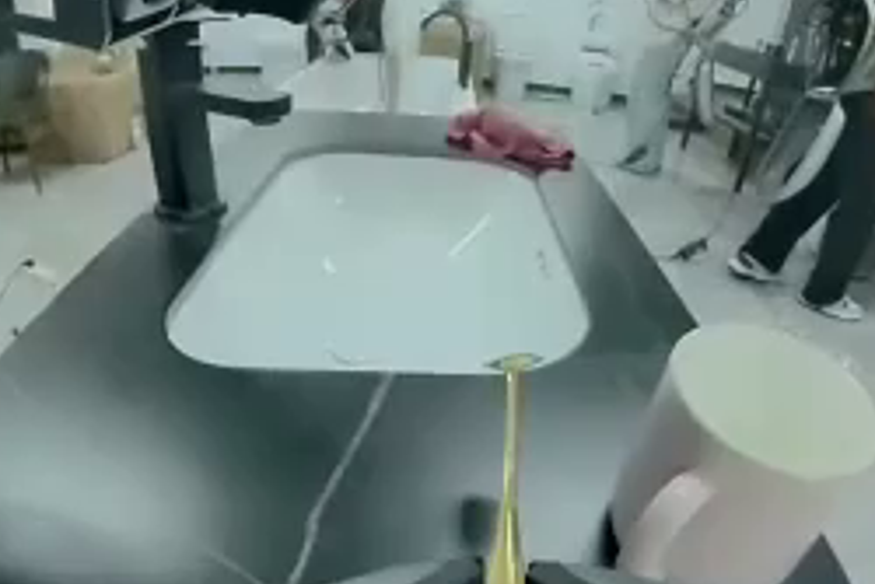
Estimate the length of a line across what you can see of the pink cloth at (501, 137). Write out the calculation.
Real size: about 16.6 cm
Edges: (456, 119), (570, 165)
Size in the image = sqrt((570 - 456)^2 + (165 - 119)^2) = 123 px
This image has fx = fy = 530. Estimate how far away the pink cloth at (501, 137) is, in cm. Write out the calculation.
Distance = focal length * real size / size in the image = 530 * 16.6 / 123 = 71.5 cm
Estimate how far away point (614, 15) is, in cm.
443.0
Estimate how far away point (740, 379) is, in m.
0.183
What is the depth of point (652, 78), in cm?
277.6
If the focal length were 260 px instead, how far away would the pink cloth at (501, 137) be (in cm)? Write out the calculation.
Distance = focal length * real size / size in the image = 260 * 16.6 / 123 = 35.1 cm
